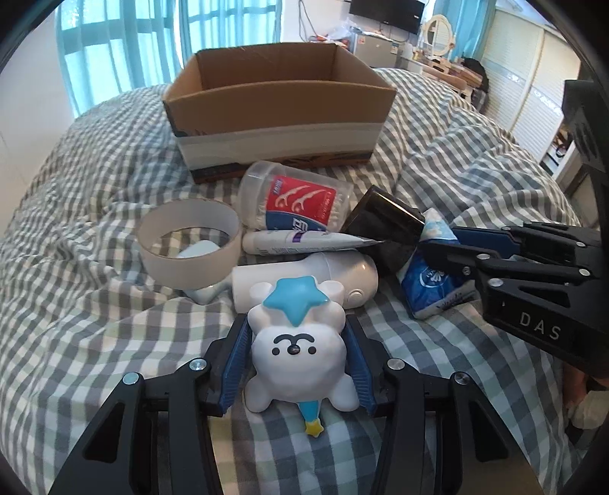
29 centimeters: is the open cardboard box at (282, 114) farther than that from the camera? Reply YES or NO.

NO.

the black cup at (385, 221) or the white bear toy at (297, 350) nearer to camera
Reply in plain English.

Out of the black cup at (385, 221) and the white bear toy at (297, 350), closest to the camera is the white bear toy.

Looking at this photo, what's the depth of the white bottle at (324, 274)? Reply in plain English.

The camera is separated from the white bottle at (324, 274) by 14.7 centimeters.

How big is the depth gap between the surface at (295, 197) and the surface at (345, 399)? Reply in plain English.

The depth of the surface at (295, 197) exceeds that of the surface at (345, 399) by 8.2 centimeters.

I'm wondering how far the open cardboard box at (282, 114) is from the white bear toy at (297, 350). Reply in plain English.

From the white bear toy at (297, 350) to the open cardboard box at (282, 114) it is 18.6 centimeters.

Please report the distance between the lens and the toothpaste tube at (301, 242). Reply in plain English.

Along the camera's viewing axis, the toothpaste tube at (301, 242) is 15.9 centimeters out.

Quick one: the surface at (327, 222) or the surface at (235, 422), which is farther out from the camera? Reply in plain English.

When the surface at (235, 422) and the surface at (327, 222) are compared by camera distance, the farther is the surface at (327, 222).

